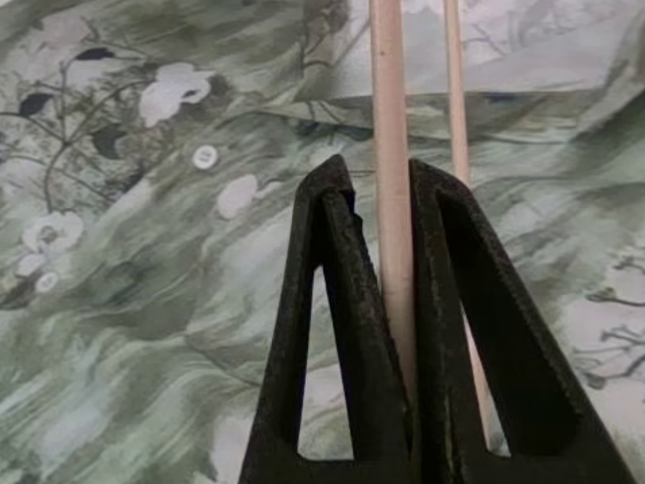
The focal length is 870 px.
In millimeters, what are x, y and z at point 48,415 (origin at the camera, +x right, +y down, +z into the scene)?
(-116, 73, 366)

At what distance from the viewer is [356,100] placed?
38.8cm

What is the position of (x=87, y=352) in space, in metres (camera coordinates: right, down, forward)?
(-0.102, 0.047, 0.375)

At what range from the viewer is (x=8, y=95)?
0.50 metres

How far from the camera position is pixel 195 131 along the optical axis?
42.0cm

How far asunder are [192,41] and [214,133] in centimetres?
9.4

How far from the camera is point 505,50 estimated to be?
15.11 inches

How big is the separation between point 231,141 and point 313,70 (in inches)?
2.01

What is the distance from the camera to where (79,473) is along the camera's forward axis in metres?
0.35

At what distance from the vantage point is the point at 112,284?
0.40 metres

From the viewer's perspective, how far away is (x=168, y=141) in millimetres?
427

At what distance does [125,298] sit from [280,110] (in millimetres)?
111

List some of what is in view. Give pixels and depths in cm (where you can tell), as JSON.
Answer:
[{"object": "hanger", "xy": [386, 4]}, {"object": "shirt", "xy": [100, 245], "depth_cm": 41.7}]

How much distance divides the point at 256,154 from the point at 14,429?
0.518 ft

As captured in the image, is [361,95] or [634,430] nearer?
[634,430]

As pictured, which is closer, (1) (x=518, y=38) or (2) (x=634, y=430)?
(2) (x=634, y=430)

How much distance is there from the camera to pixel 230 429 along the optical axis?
1.033 feet
